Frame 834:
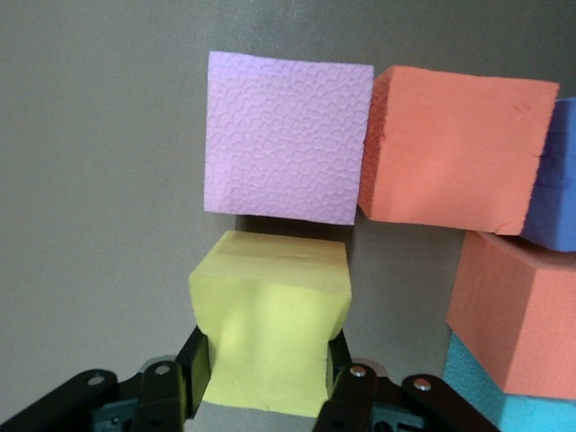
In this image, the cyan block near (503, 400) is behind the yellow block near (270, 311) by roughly 1 inch.
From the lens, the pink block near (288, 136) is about 5 inches away.
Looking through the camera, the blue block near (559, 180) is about 5 inches away.
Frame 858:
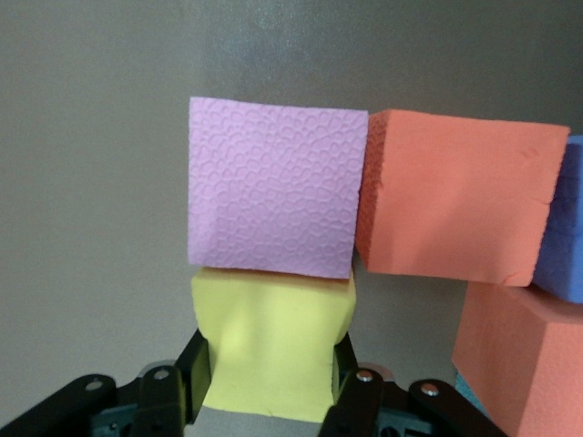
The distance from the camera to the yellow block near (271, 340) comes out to 5 inches.
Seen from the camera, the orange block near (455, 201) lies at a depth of 5 inches.
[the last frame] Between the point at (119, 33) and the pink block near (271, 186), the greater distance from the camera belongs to the point at (119, 33).
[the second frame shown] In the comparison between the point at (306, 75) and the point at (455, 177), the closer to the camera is the point at (455, 177).
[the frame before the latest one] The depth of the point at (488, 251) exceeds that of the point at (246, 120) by 2 inches.
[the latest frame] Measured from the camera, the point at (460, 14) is 6 inches away.
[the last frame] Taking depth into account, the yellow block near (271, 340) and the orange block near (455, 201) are 3 inches apart.
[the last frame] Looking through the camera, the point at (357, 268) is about 8 inches away.
